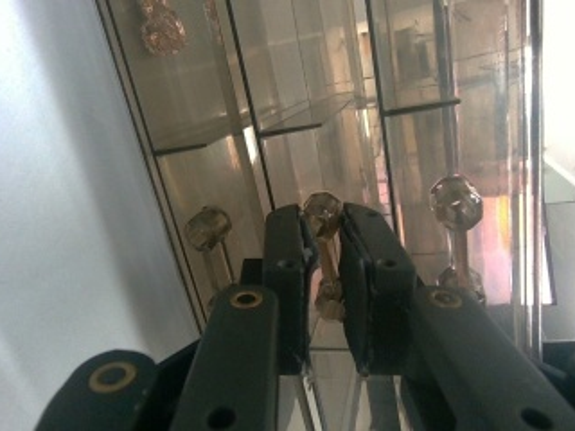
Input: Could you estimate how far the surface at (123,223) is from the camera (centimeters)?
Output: It's roughly 10.9 centimeters from the lens.
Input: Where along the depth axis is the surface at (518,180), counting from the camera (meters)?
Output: It's roughly 0.076 meters from the lens.
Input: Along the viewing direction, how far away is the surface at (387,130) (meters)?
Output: Looks like 0.080 meters.
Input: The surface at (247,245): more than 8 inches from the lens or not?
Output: No
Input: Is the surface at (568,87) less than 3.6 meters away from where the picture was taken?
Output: Yes
